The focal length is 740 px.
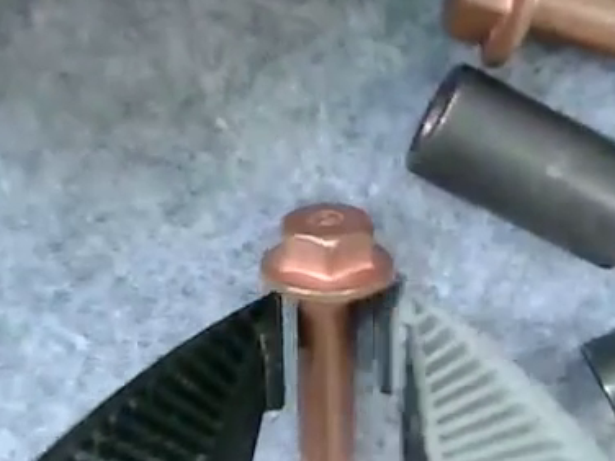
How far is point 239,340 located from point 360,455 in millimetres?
38

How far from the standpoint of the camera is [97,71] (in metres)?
0.110

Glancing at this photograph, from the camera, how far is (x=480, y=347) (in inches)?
4.05

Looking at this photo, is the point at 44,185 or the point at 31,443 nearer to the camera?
the point at 44,185

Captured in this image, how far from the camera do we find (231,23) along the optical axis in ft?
0.347

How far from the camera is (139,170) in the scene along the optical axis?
0.115 m

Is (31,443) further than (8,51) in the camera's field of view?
Yes

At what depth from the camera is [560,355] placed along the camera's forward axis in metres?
0.122

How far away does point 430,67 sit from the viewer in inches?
4.18

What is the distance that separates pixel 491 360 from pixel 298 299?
0.030 meters

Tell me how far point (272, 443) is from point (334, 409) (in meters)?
0.021

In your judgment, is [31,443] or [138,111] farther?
[31,443]

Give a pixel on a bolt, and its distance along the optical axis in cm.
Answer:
(323, 265), 10.4 cm

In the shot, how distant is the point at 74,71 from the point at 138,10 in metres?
0.014

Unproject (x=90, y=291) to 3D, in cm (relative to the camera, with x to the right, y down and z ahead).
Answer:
(-3.6, 1.0, 12.4)

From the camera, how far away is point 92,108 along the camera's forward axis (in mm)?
112

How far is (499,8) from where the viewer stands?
0.293ft

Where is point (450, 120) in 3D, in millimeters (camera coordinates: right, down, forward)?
(18, -14, 94)
